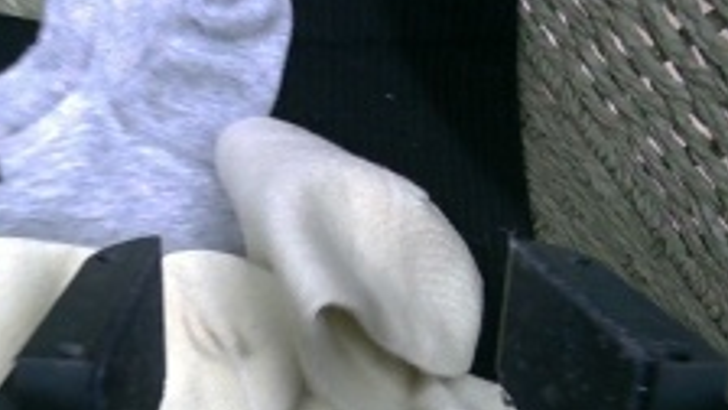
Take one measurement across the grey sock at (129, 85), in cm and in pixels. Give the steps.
Actual size ≈ 7.1 cm
Opposite edges: (3, 74), (275, 98)
Size in the image = sqrt((275 - 3)^2 + (98 - 74)^2) = 273 px
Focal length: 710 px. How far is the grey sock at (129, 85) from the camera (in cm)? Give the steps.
Distance = focal length * actual size / size in the image = 710 * 7.1 / 273 = 18.5 cm
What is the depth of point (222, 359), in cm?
16.8
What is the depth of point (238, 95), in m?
0.195
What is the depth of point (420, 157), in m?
0.201
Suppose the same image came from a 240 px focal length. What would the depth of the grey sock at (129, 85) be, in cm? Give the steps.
Distance = focal length * actual size / size in the image = 240 * 7.1 / 273 = 6.2 cm
